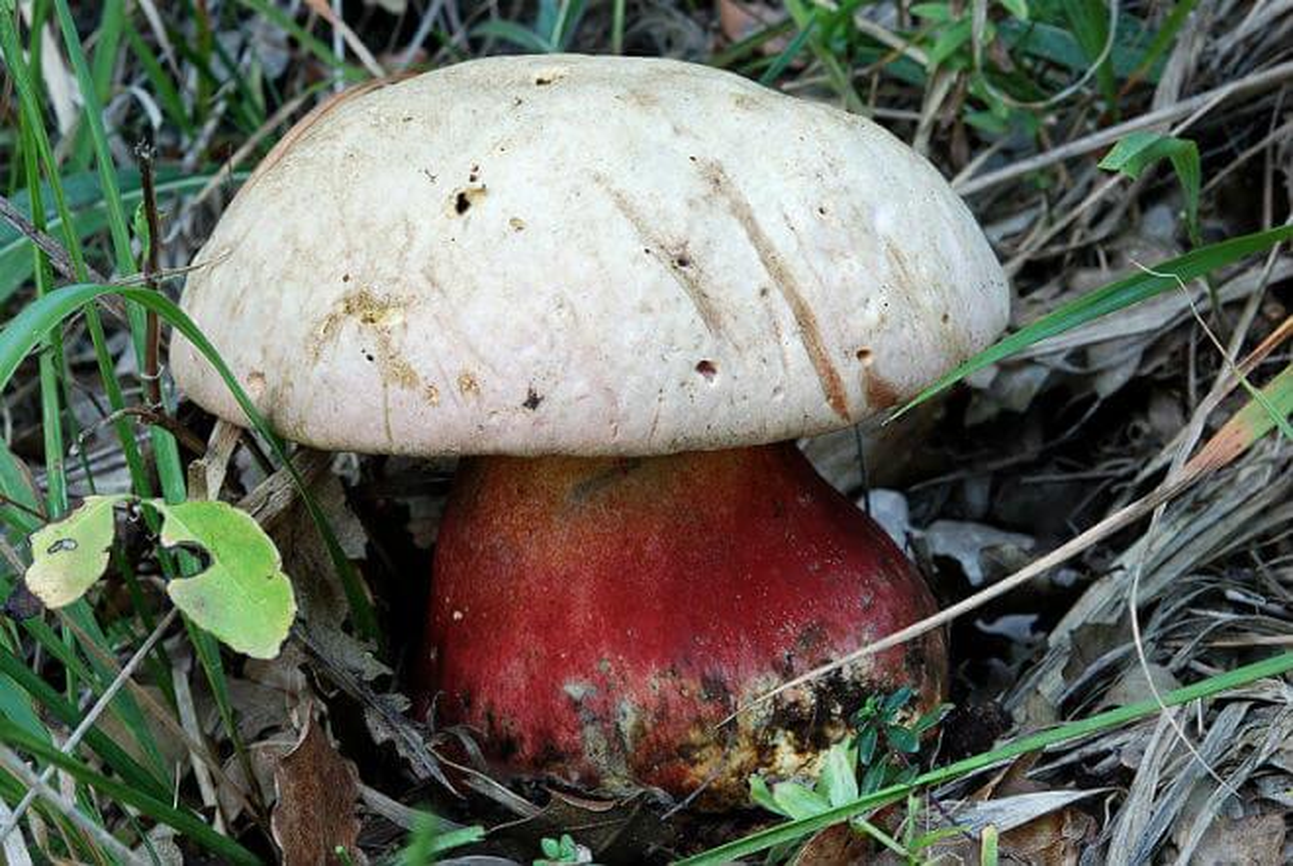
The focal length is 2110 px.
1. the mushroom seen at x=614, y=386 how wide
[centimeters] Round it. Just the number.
16
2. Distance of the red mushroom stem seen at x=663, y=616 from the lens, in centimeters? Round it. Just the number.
45
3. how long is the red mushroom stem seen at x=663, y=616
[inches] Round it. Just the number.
4
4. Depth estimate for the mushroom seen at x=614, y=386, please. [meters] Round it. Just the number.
0.39
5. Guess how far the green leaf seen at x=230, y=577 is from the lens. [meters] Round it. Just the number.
0.37
